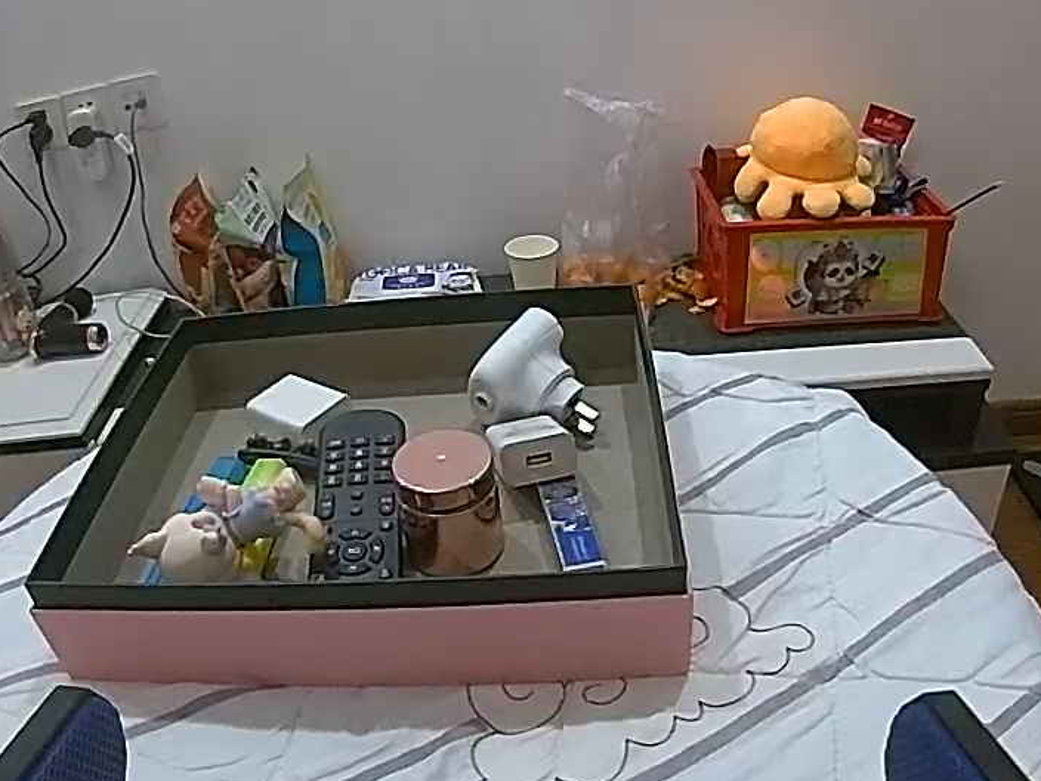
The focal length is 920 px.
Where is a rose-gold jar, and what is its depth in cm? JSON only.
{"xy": [451, 505], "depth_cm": 39.3}
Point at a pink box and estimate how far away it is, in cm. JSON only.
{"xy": [370, 635], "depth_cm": 35.6}
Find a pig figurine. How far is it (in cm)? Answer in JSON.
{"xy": [222, 531], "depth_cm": 38.5}
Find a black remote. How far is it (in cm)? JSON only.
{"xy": [358, 502], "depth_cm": 43.7}
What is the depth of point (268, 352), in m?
0.55
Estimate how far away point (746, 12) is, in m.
1.15
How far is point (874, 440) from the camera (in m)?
0.47
